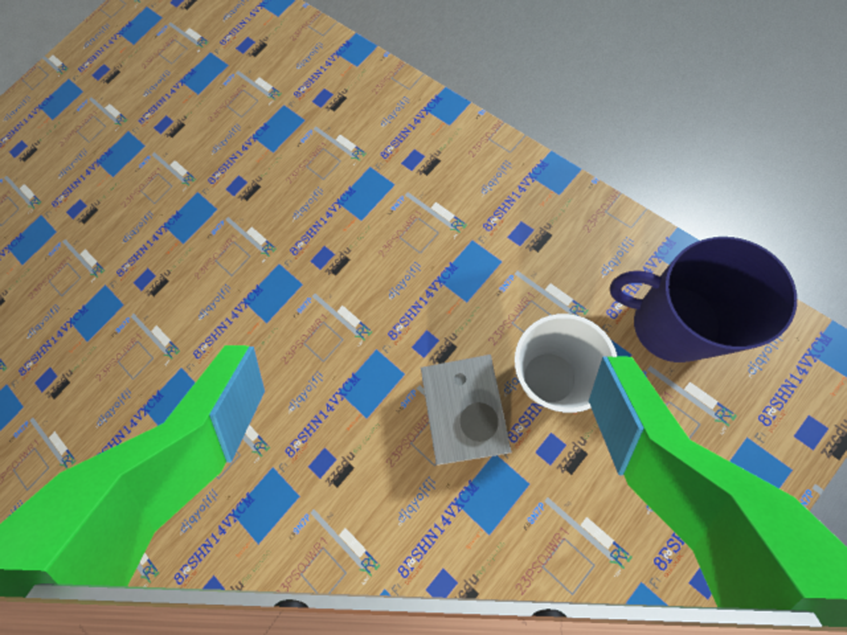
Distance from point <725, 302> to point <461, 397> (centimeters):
25 centimeters
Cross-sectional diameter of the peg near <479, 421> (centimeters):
3 centimeters
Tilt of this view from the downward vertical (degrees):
18°
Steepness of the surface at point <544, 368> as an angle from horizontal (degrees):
0°
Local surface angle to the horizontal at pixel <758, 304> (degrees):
86°
